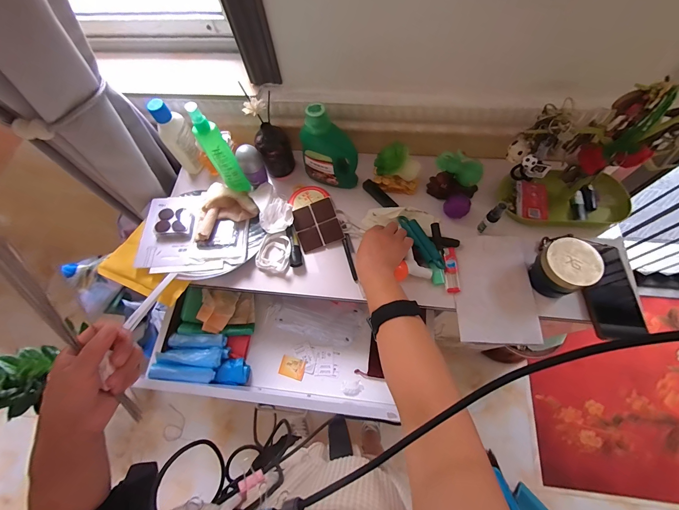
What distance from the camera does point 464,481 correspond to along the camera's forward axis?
0.733 ft

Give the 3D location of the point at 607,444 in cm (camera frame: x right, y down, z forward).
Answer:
(108.0, 76.3, 118.7)

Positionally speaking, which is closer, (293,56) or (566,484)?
(293,56)

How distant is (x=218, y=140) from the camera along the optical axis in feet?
1.652

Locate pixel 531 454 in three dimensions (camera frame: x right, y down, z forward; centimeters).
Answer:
(77.2, 80.0, 118.3)

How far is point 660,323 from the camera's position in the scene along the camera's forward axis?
1.351 metres

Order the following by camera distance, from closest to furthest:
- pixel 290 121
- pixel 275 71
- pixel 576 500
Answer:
pixel 275 71 < pixel 290 121 < pixel 576 500

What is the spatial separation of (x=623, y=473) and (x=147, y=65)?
2.027m

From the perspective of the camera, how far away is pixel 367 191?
60.6cm

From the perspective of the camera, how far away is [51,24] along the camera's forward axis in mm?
361

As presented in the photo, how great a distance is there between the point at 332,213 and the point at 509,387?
1217 millimetres

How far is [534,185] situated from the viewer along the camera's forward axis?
1.889 ft

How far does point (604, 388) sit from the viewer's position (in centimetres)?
124.4

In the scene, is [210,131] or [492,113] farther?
[492,113]

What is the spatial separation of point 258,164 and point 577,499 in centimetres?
165.5

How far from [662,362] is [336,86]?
1.751 metres

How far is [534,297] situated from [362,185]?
1.226 ft

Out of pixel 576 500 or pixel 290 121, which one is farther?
pixel 576 500

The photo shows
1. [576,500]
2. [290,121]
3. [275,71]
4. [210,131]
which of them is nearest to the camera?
[210,131]

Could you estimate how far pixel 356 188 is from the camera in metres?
0.611

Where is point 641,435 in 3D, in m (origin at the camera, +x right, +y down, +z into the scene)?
(1.233, 0.738, 1.202)

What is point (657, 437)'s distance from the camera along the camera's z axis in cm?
120.3

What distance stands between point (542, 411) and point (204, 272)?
1.432 metres
